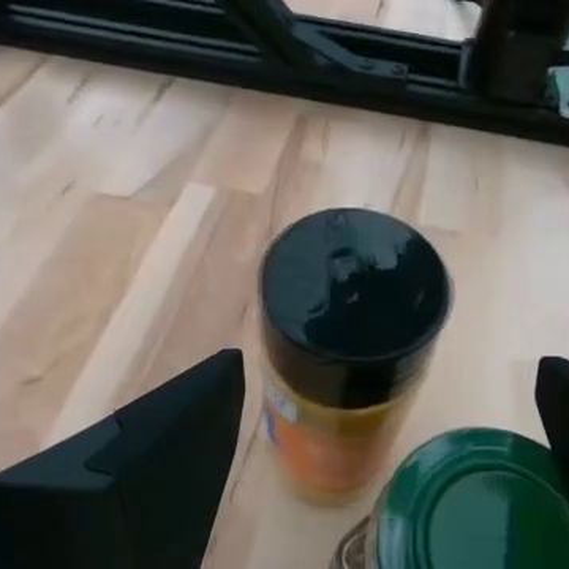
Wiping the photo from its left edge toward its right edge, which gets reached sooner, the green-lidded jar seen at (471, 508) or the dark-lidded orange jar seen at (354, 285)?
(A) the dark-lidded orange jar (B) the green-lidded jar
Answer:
(A)
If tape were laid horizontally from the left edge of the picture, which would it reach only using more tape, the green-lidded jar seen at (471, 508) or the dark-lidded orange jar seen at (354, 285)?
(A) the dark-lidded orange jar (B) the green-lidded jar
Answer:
(B)
